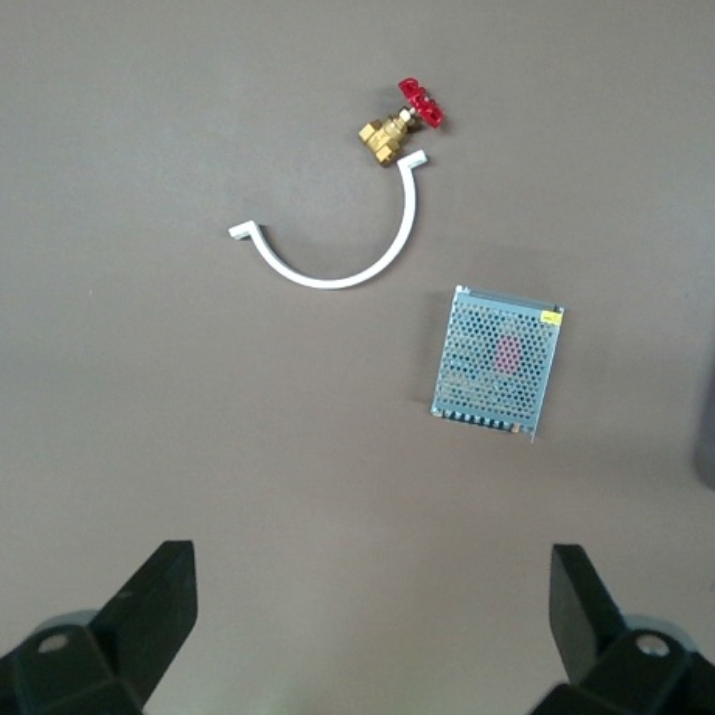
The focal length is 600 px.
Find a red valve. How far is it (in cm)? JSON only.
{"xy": [414, 92], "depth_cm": 52.2}
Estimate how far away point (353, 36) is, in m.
0.56
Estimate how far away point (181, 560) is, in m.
0.14
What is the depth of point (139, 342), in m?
0.61
